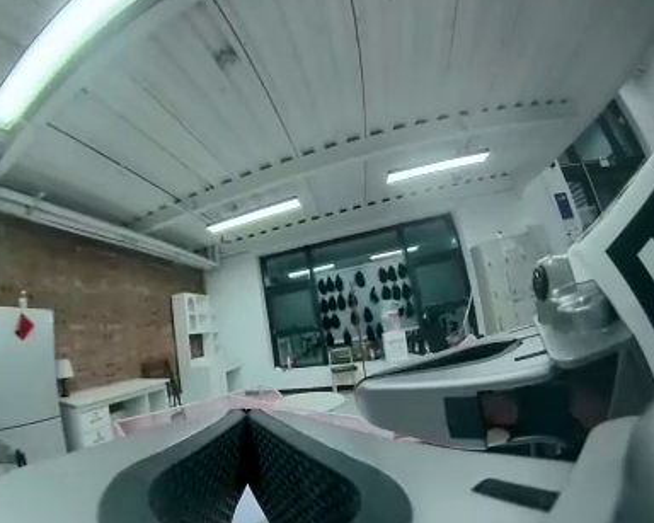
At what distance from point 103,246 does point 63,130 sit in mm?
1688

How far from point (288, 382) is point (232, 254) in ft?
8.69

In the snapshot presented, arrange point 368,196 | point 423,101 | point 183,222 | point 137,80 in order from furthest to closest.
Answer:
point 368,196 → point 183,222 → point 423,101 → point 137,80

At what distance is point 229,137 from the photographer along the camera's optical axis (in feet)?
7.09

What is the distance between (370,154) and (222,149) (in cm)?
149.2

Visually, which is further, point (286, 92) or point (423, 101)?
point (423, 101)

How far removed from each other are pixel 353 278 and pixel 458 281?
176.3cm

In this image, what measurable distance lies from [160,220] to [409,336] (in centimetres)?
418.5

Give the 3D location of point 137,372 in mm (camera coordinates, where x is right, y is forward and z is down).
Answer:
(-2359, 2507, 1445)

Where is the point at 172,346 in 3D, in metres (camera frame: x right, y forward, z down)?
(-2.313, 3.334, 1.329)

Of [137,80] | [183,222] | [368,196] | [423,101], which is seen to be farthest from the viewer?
[368,196]

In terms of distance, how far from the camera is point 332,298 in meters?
4.62

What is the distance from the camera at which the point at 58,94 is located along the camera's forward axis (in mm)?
865

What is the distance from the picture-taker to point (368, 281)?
4.60 meters

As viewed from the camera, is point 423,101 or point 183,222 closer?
point 423,101

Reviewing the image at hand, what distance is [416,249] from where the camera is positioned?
4603mm

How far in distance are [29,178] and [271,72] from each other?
8.248ft

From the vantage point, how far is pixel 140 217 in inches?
114.66

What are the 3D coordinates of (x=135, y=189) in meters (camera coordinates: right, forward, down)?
(-2.090, 2.332, -0.878)

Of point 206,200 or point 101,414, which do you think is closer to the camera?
point 101,414

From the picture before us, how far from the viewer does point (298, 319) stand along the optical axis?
460.1cm

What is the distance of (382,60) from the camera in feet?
5.95

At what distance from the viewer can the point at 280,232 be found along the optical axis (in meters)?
4.73
